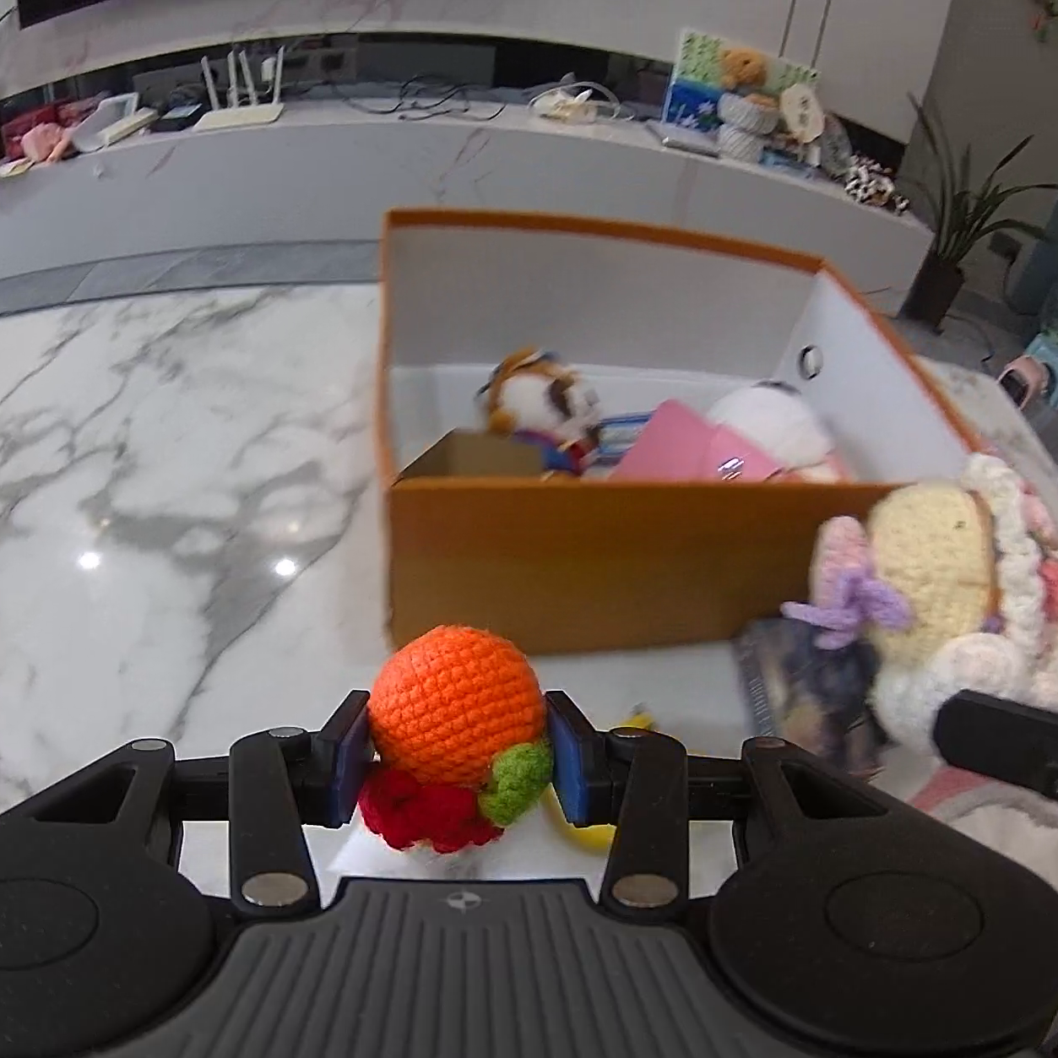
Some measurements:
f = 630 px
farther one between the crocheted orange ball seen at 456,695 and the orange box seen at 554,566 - the orange box
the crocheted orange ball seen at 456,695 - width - 0.037 metres
